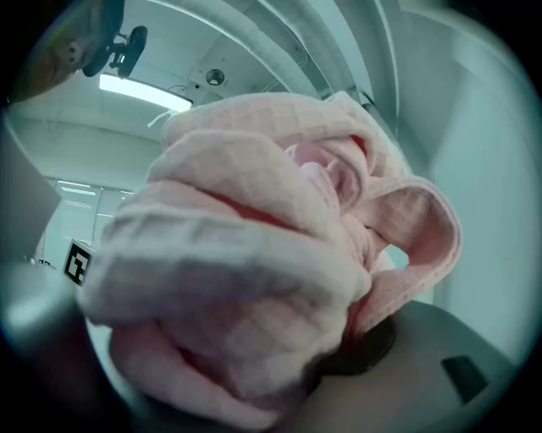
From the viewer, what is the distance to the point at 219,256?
7.3 cm

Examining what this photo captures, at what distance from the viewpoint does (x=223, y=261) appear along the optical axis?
0.243 feet

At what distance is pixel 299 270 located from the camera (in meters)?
0.080

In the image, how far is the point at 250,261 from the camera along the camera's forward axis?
3.01 inches

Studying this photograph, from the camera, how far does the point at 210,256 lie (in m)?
0.072

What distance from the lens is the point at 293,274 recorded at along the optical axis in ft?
0.263
